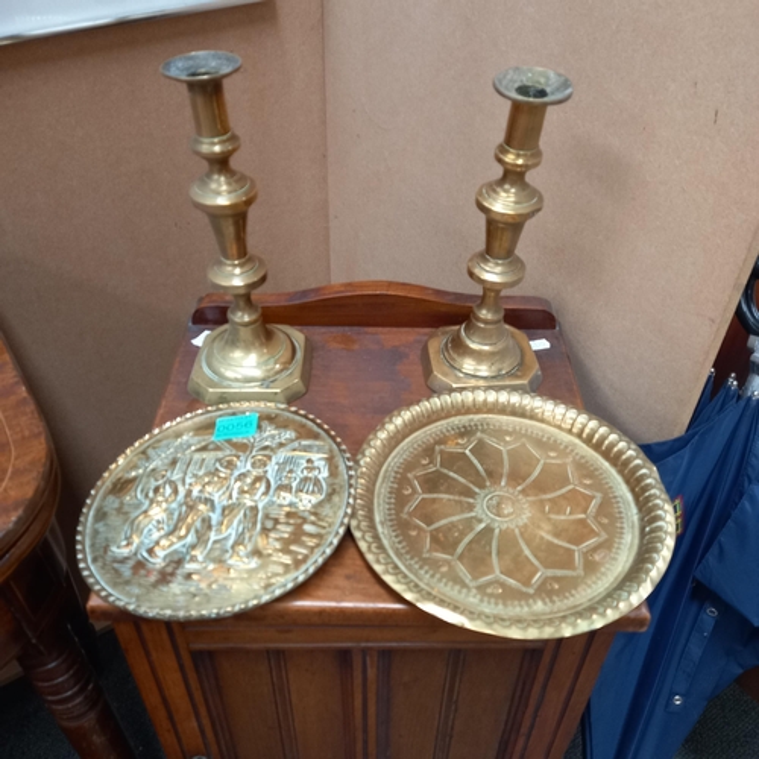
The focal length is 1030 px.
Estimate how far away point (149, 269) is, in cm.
110.1
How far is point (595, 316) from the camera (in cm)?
90.7
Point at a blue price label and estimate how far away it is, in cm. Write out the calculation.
Location: (236, 427)
Endpoints: (214, 431), (257, 422)
Span in the image = sqrt((257 - 214)^2 + (431 - 422)^2) = 44 px
True span ≈ 3.5 cm
Depth = focal length * true span / span in the image = 1030 * 3.5 / 44 = 81.9 cm
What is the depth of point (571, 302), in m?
0.930
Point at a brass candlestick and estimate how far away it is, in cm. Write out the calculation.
Location: (234, 269)
Endpoints: (201, 53), (258, 399)
Span in the image = sqrt((258 - 201)^2 + (399 - 53)^2) = 351 px
True span ≈ 28.4 cm
Depth = focal length * true span / span in the image = 1030 * 28.4 / 351 = 83.3 cm
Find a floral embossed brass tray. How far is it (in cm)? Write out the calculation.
Location: (512, 515)
Endpoints: (360, 478), (670, 551)
Span in the image = sqrt((670 - 360)^2 + (551 - 478)^2) = 318 px
True span ≈ 23.6 cm
Depth = focal length * true span / span in the image = 1030 * 23.6 / 318 = 76.4 cm
